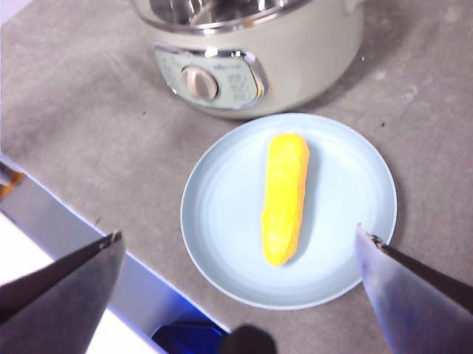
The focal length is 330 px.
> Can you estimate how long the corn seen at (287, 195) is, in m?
0.130 metres
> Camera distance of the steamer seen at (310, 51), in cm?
31.4 centimetres
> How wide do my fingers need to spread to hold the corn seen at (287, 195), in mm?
37 millimetres
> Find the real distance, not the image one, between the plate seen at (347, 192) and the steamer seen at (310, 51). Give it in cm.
13.7 centimetres
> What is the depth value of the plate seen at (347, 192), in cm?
32.0 centimetres
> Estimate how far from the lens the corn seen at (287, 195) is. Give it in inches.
11.8 inches
